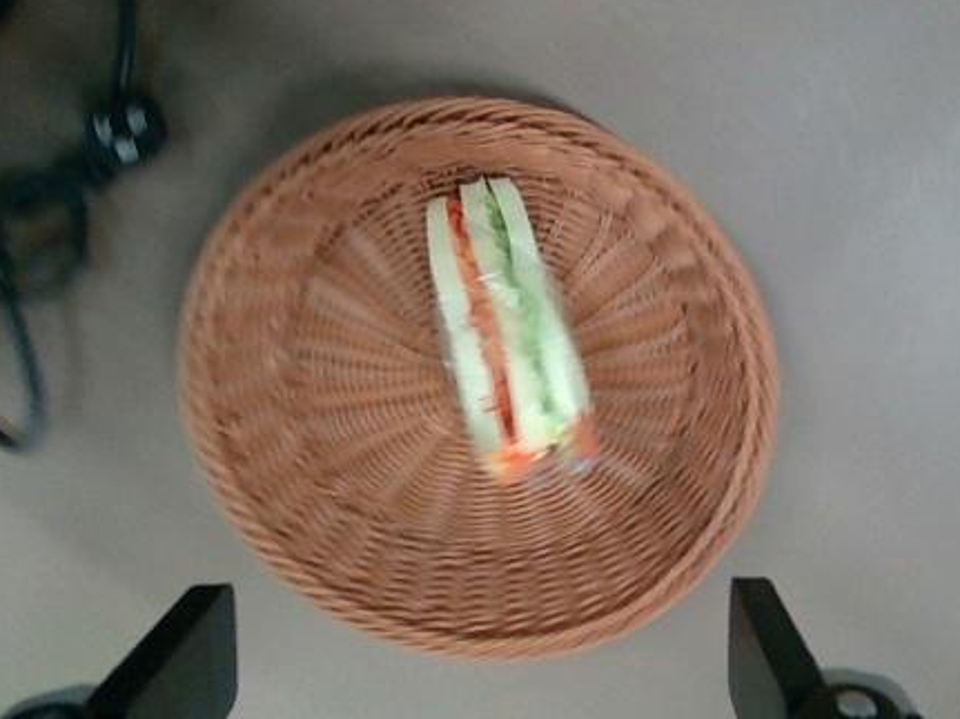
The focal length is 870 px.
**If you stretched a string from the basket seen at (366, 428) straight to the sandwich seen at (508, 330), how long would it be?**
14.7 centimetres

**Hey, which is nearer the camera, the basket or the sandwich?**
the sandwich

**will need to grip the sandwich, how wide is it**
5.1 centimetres

